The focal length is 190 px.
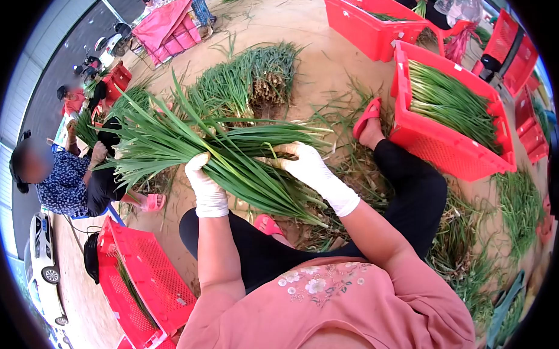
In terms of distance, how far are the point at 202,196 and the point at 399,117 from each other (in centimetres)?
56.7

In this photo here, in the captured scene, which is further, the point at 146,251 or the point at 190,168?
the point at 146,251

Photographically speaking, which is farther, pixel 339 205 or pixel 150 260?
pixel 150 260

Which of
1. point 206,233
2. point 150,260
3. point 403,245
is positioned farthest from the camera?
point 150,260

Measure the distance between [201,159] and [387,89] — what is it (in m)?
0.943

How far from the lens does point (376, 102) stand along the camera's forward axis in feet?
2.227

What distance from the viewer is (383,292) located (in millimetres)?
172

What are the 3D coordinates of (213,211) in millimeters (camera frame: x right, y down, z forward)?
(-124, 69, 332)

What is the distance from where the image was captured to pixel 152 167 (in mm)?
307

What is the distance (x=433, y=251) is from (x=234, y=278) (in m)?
0.718

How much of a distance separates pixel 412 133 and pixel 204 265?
0.716 metres

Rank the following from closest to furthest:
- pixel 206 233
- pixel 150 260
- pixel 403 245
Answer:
1. pixel 403 245
2. pixel 206 233
3. pixel 150 260

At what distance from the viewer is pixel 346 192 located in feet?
1.087

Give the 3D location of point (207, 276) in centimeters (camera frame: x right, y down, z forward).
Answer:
(-14.4, 20.5, 31.0)

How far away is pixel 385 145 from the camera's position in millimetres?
612

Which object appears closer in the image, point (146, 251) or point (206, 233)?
point (206, 233)

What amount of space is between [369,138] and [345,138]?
10.8 cm

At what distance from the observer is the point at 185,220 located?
0.406 metres

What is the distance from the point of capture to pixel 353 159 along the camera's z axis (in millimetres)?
712

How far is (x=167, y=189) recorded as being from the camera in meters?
0.887

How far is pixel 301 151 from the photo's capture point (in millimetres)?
361

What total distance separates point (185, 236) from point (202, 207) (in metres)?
0.131

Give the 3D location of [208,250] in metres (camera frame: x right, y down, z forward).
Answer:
(-0.138, 0.148, 0.323)
